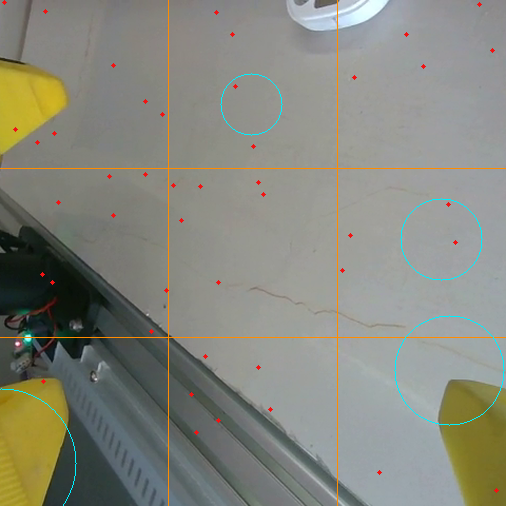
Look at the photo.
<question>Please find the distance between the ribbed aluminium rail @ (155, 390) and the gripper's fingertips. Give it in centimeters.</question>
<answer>24.0 centimetres.</answer>
